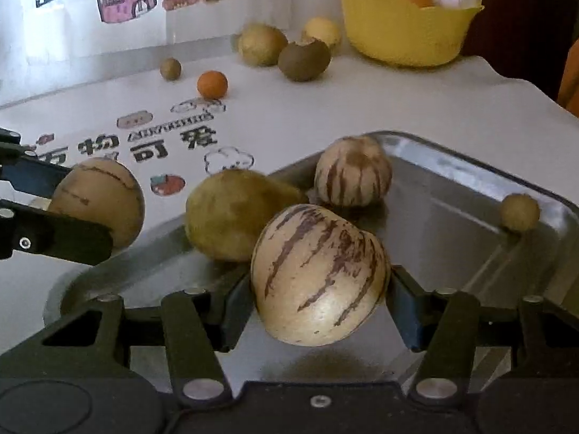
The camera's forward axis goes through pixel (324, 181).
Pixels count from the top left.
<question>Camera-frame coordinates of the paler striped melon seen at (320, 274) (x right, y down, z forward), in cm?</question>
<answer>0.0, 2.9, 12.0</answer>
